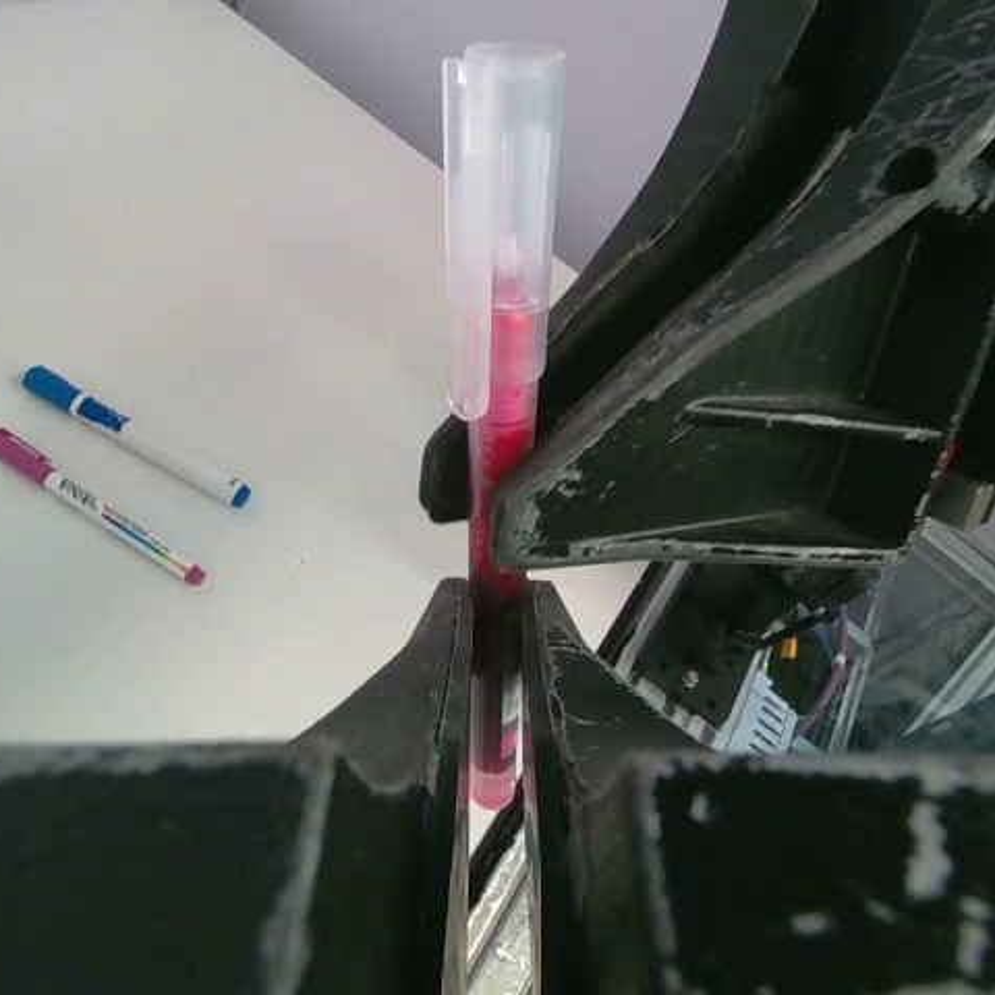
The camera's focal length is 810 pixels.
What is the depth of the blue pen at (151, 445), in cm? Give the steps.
Actual size ~ 14.4 cm
Edges: (28, 374), (247, 500)
Size in the image = sqrt((247 - 28)**2 + (500 - 374)**2) = 253 px
Distance = focal length * actual size / size in the image = 810 * 14.4 / 253 = 46.1 cm
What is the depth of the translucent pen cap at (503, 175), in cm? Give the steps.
Actual size ~ 3.9 cm
Edges: (503, 44), (503, 382)
Size in the image = 382 - 44 = 338 px
Distance = focal length * actual size / size in the image = 810 * 3.9 / 338 = 9.3 cm
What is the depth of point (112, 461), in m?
0.463
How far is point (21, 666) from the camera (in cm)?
38.2
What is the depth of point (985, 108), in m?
0.111
